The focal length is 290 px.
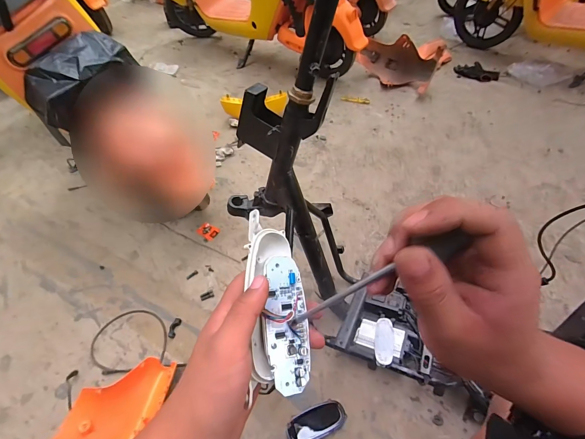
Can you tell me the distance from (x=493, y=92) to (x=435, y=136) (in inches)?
25.39

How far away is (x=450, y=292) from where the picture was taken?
0.526 feet

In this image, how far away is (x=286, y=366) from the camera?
24.3 centimetres

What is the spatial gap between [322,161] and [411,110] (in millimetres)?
645

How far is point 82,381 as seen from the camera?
0.71 m

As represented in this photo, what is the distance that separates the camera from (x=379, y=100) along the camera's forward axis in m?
1.59

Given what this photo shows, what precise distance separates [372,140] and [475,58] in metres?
1.31

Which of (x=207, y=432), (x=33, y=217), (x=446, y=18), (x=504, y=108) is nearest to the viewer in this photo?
(x=207, y=432)

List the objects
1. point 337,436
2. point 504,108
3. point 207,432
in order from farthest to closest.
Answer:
point 504,108 > point 337,436 > point 207,432

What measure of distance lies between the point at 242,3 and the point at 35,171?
4.898 ft

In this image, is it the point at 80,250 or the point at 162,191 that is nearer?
the point at 162,191

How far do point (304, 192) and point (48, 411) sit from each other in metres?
0.94

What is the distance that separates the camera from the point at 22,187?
1191 mm

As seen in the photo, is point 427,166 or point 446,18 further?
point 446,18

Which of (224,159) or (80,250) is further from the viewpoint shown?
(224,159)

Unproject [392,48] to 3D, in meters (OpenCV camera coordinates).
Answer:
(0.566, -0.969, 1.652)

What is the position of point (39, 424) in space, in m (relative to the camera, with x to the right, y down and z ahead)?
(-0.575, 0.467, 0.663)

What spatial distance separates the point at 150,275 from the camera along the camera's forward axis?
90.0 centimetres

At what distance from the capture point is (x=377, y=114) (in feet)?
4.89

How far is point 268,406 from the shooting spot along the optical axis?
0.65 metres

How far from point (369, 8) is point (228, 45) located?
3.381 feet

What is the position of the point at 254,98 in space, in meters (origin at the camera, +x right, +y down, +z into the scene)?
(-0.065, -0.203, 0.492)

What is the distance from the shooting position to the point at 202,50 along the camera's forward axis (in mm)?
2138
